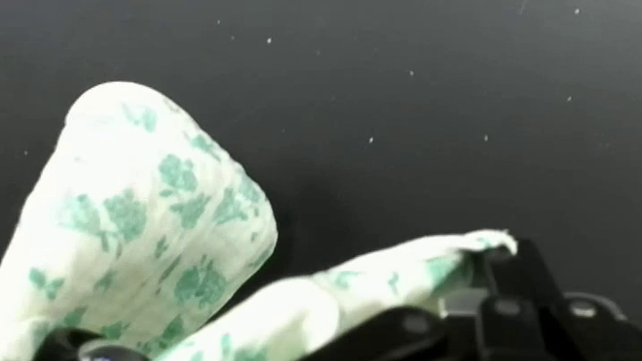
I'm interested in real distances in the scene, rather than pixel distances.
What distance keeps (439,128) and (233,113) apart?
8.5cm

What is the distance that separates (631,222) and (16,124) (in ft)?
0.857

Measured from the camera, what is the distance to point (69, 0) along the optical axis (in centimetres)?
28.7

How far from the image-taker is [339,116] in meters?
0.267

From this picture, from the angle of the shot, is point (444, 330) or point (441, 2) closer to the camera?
point (444, 330)

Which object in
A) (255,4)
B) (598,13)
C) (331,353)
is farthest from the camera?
(255,4)

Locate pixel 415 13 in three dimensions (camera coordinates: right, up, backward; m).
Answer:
(0.037, 0.064, -0.254)

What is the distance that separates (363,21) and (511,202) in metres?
0.092

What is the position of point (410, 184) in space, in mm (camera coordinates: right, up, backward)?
(37, -2, -265)

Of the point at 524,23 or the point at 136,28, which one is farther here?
the point at 136,28

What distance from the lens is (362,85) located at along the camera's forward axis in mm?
263

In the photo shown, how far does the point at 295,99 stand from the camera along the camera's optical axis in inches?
10.65

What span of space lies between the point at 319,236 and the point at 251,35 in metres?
0.086

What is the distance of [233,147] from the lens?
0.280 metres

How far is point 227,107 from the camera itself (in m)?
0.278

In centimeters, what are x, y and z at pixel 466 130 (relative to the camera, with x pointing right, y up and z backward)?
(5.7, 2.0, -25.6)

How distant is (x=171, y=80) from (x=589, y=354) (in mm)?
217

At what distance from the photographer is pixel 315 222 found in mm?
276

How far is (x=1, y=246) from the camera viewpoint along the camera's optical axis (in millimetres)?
313

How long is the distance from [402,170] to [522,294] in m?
0.135

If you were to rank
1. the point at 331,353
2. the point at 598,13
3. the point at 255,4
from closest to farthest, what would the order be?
1. the point at 331,353
2. the point at 598,13
3. the point at 255,4

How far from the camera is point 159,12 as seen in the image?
27.8cm

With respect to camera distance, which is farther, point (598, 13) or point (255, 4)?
point (255, 4)
